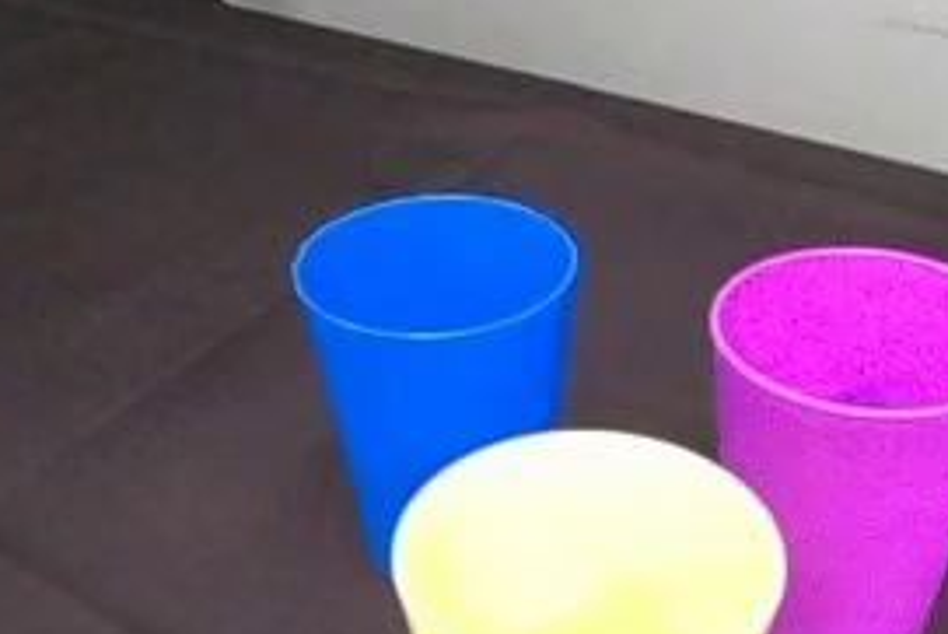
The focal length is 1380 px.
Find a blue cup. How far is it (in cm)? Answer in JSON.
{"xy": [439, 299], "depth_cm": 34.7}
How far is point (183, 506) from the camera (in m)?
0.370
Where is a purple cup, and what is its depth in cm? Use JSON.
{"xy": [872, 369], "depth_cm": 31.6}
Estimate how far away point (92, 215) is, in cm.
51.2
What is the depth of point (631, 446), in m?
0.250
